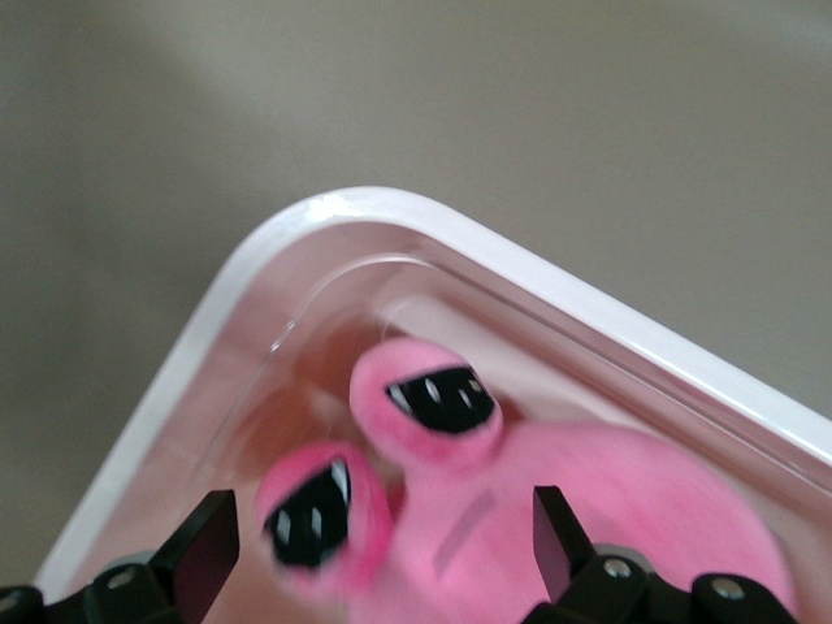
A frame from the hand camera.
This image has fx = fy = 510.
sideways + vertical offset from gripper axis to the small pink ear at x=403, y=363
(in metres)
Right 0.004 metres and up 0.030 metres
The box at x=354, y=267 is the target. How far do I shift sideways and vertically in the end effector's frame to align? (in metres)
Left 0.017 metres and up 0.073 metres
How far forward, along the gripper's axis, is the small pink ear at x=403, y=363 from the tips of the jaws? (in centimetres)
6.7 centimetres
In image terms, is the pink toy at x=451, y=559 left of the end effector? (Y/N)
N
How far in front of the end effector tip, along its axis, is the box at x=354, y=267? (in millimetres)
65 millimetres
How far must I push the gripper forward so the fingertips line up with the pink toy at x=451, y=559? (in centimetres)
4.1 centimetres
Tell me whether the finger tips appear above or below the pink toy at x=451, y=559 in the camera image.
Above
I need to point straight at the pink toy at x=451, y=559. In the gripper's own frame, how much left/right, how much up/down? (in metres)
Right 0.025 metres and down 0.049 metres
